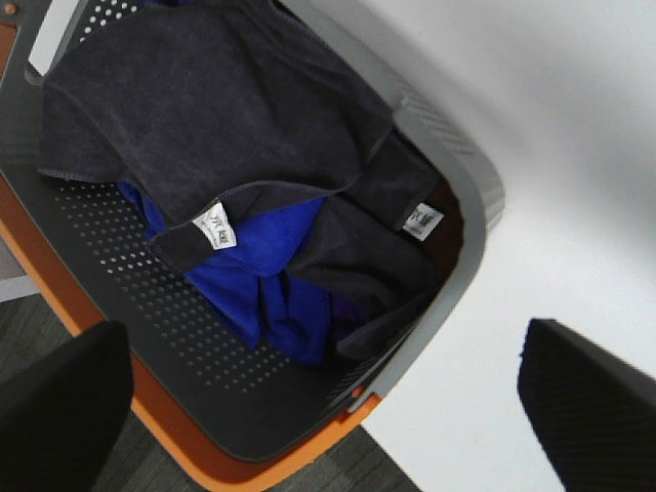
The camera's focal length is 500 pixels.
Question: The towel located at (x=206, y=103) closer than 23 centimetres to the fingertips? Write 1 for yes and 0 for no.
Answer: 0

